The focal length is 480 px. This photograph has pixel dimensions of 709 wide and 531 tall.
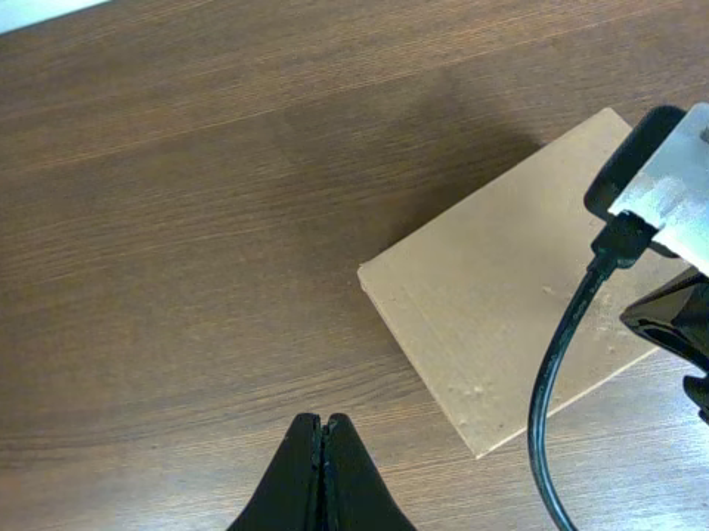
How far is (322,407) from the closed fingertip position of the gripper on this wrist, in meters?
0.338

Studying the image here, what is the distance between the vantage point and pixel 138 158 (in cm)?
44.2

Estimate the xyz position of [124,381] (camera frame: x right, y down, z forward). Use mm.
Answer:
(-213, 108, 432)

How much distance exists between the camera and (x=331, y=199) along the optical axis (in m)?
0.428

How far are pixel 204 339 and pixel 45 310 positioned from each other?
0.531 ft

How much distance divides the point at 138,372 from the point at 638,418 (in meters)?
0.434

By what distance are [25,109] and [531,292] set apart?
19.26 inches

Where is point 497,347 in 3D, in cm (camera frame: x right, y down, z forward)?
(9.0, 5.2, 30.9)

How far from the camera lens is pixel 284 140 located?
433 millimetres

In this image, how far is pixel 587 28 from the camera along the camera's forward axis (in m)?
0.420

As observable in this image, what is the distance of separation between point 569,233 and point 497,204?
0.049 m

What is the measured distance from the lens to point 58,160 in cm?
44.7

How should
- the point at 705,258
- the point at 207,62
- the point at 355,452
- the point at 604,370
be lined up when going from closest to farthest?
the point at 355,452
the point at 705,258
the point at 604,370
the point at 207,62

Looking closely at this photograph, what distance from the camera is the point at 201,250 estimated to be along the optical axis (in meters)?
0.433

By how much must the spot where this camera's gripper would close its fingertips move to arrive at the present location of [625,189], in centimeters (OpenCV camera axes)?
(9.8, -6.0, 7.2)

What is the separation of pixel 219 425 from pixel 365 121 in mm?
302

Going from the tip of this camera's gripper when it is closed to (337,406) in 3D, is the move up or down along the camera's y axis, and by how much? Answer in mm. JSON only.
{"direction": "down", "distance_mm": 89}

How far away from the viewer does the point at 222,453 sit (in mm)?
423

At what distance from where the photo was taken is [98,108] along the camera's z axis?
447 mm

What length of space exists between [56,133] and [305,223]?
0.860 ft

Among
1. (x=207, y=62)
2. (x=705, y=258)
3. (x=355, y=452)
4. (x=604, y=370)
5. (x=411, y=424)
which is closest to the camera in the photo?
(x=355, y=452)

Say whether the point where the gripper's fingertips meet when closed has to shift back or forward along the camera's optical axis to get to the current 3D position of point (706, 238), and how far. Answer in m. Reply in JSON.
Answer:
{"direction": "forward", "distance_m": 0.064}

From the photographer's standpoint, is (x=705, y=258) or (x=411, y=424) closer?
(x=705, y=258)

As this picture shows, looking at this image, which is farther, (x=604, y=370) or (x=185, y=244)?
(x=185, y=244)

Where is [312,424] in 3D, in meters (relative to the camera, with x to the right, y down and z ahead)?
(-0.008, 0.029, 0.086)

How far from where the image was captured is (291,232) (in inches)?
16.88

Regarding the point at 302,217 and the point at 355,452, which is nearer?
the point at 355,452
